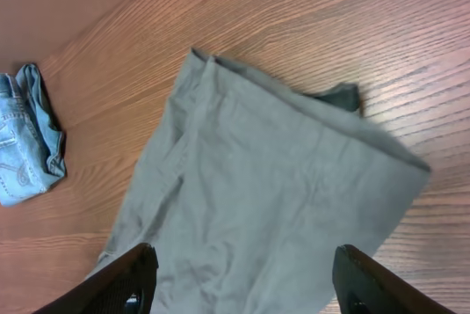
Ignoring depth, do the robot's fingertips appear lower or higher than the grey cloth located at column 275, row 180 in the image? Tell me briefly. In the image, the robot's fingertips appear lower than the grey cloth located at column 275, row 180.
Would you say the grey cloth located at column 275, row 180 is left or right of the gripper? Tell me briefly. Measured against the claw, the grey cloth lies right.
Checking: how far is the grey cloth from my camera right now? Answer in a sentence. The distance from the camera to the grey cloth is 13.4 inches.
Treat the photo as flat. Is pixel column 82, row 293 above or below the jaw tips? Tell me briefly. In the photo, pixel column 82, row 293 is below the jaw tips.
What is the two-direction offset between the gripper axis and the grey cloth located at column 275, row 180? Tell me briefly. Move 1.4 inches right and 3.9 inches down.
